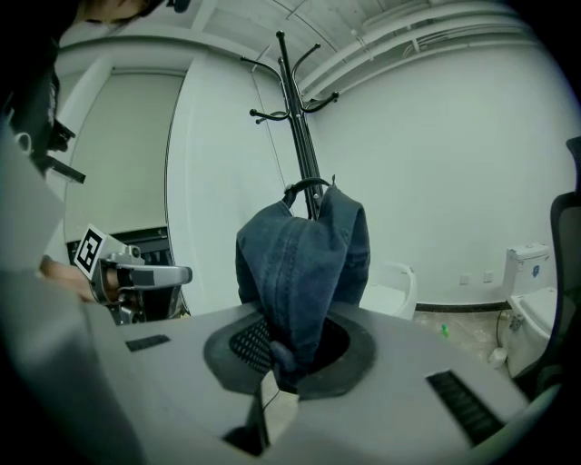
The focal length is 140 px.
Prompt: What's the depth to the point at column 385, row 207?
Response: 116.2 cm

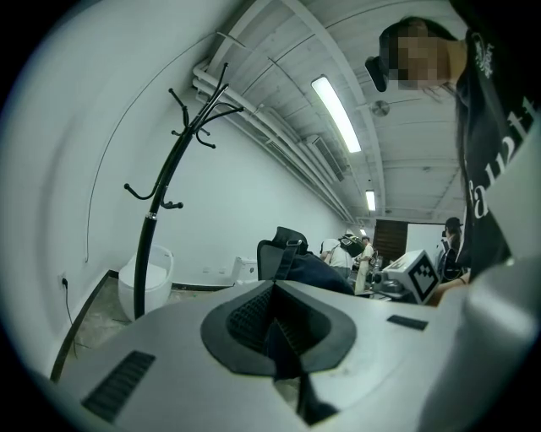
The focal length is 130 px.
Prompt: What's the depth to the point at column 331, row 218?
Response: 418.1 cm

